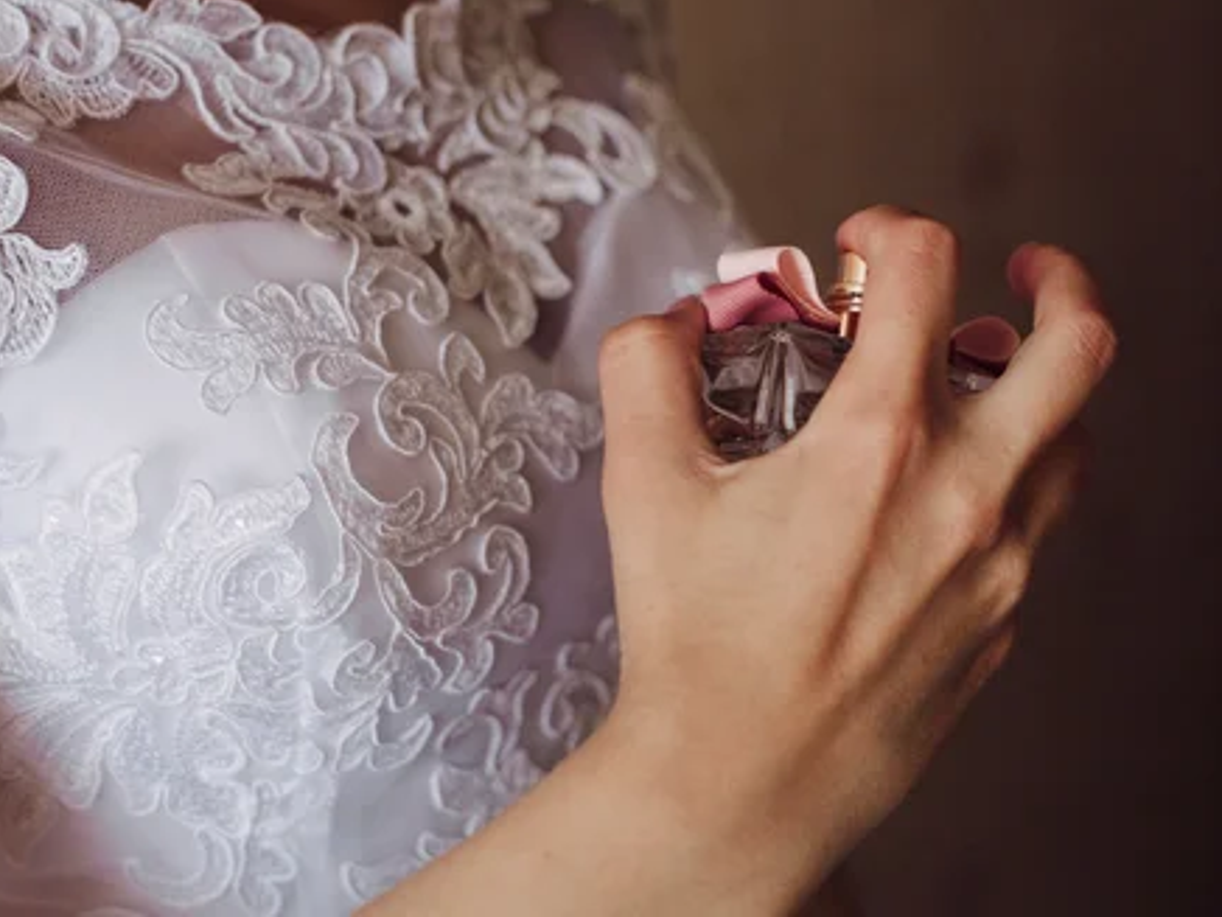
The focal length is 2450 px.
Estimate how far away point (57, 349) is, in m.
0.507
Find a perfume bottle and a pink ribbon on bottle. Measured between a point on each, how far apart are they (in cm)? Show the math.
Perfume bottle: pixel (794, 368), depth ≈ 47.5 cm
Pink ribbon on bottle: pixel (802, 304), depth ≈ 48.5 cm
Gap in the image plane ≈ 1.3 cm
Depth gap = 48.5 - 47.5 = 1.0 cm
Straight-line distance = √(gap in the image plane² + depth gap²) = √(1.3² + 1.0²) = 1.6 cm
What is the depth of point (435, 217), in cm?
57.9
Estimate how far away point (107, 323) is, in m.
0.512
